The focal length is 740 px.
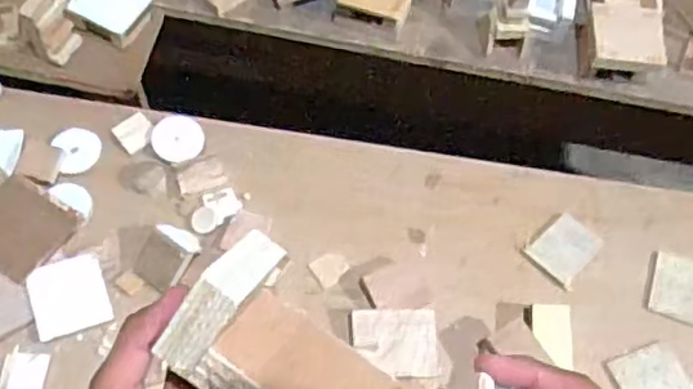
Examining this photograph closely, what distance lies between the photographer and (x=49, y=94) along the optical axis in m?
0.844

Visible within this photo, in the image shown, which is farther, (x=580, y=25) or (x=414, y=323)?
(x=580, y=25)

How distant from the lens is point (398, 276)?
2.544 feet

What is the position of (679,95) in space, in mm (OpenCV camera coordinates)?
(401, -119, 890)

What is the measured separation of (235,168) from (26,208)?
8.67 inches

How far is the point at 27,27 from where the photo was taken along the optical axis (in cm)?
83.4

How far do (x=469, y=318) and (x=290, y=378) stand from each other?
491 millimetres

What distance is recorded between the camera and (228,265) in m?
0.283

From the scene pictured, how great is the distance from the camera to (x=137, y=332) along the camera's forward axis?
0.921 ft

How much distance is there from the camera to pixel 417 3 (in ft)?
2.936

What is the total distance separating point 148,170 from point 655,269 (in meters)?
0.560

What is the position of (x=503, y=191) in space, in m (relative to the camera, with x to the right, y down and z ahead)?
(0.174, -0.004, 0.820)

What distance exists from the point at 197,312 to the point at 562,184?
0.633 metres

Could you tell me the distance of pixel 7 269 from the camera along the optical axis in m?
0.744

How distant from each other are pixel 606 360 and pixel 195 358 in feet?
1.908

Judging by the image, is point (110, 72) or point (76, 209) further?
point (110, 72)

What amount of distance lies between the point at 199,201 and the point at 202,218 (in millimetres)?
20

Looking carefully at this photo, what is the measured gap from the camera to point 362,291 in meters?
0.768

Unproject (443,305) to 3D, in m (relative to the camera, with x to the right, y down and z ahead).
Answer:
(0.100, 0.115, 0.761)

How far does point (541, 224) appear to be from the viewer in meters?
0.810

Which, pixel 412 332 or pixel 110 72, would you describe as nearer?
pixel 412 332
